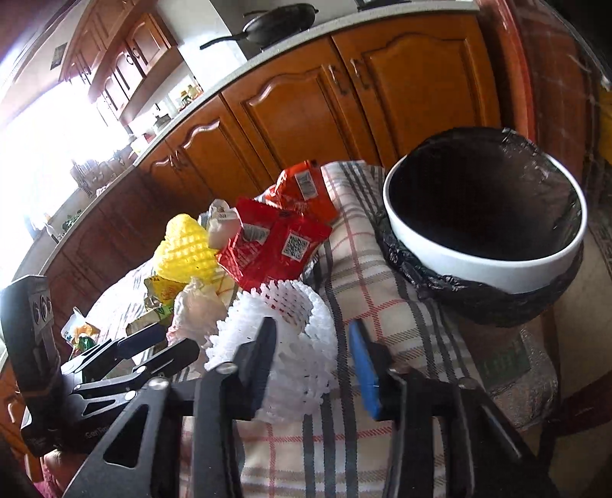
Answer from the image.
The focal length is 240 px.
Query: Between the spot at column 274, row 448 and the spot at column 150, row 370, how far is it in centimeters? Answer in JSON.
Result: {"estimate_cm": 9.3}
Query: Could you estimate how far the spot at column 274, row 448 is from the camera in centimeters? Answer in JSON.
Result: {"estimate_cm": 11.3}
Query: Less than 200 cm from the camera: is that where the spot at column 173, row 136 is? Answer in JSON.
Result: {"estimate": true}
